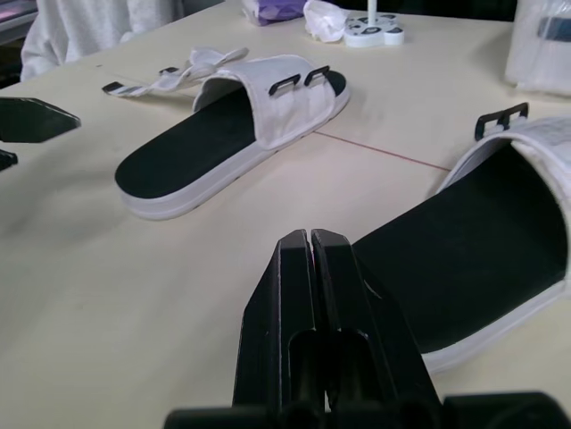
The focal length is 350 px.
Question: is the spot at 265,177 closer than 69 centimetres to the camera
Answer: yes

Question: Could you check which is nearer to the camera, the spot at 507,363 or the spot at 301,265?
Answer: Pretty sure it's the spot at 301,265.

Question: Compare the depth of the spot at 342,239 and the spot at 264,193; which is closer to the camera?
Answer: The spot at 342,239 sits closer.

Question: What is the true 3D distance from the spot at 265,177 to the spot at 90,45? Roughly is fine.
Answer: It's about 79 centimetres.

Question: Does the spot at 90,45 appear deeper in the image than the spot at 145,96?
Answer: yes

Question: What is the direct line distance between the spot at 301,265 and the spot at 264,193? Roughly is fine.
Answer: Approximately 21 centimetres.

